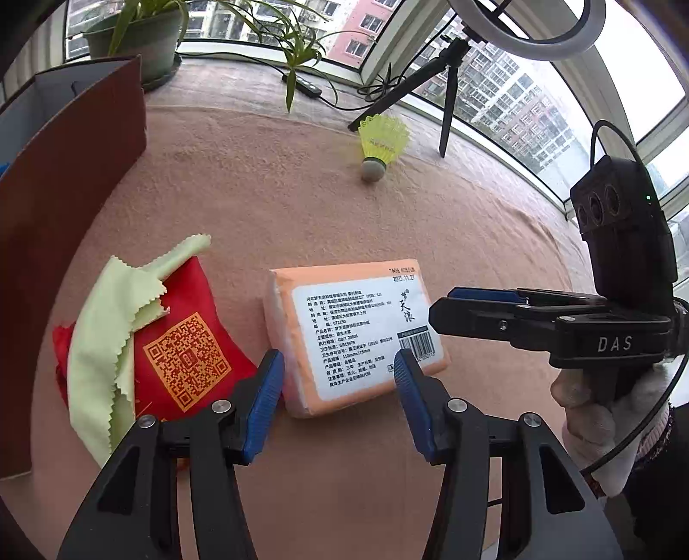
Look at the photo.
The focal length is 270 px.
[request] depth of the spot at pixel (241,396)
[reply] 8.4 centimetres, roughly.
[request] depth of the spot at pixel (178,169)
[reply] It's 18.8 centimetres away.
[request] i need the depth for the spot at pixel (353,152)
[reply] Depth: 28.6 centimetres.
[request] What's the camera depth reading for the spot at pixel (516,342)?
[reply] It's about 9.9 centimetres away.
[request] Depth of the spot at pixel (472,388) from the viewer?
[reply] 22.5 centimetres from the camera.
[request] From the spot at pixel (241,396), how far is the spot at pixel (407,459)?
[reply] It comes to 15.9 centimetres.
[request] How far does the camera sit from the spot at pixel (472,261)?
[reply] 29.6 centimetres, roughly.
